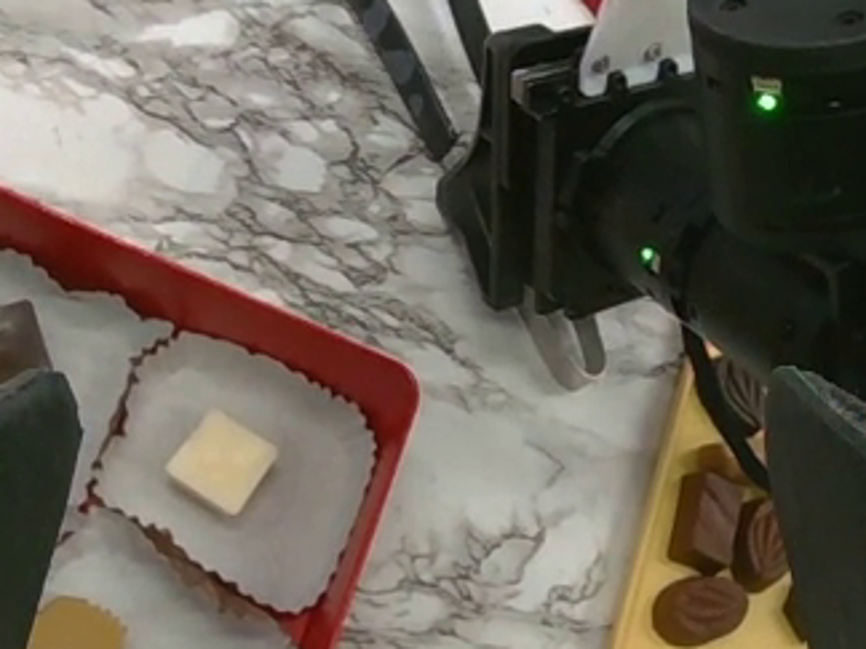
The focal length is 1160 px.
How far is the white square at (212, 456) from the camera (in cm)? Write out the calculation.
Physical size ≈ 2.8 cm
Endpoints: (186, 439), (257, 486)
Size in pixels = √((257 − 186)² + (486 − 439)²) = 85 px
Depth = focal length × physical size ÷ size in pixels = 1160 × 2.8 ÷ 85 = 38.2 cm
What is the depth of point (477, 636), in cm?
39.9
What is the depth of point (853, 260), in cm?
27.5
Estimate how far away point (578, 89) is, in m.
0.358
